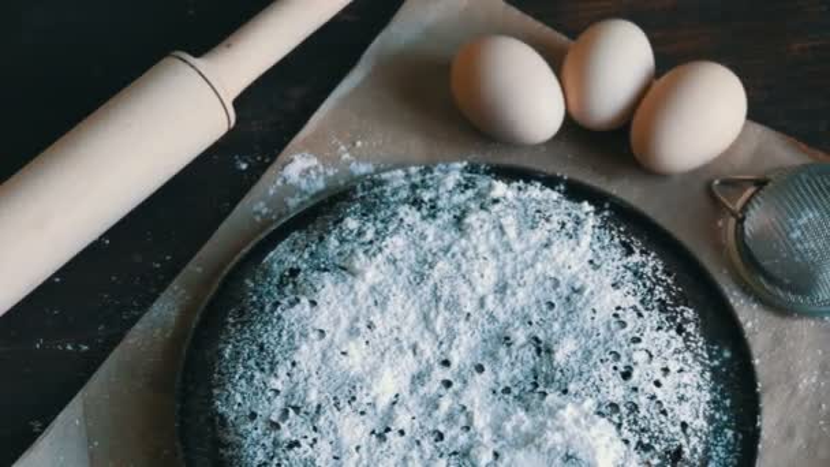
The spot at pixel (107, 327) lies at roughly 735 mm from the camera.
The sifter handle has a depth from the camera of 762 mm.
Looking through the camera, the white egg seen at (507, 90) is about 737 mm away.
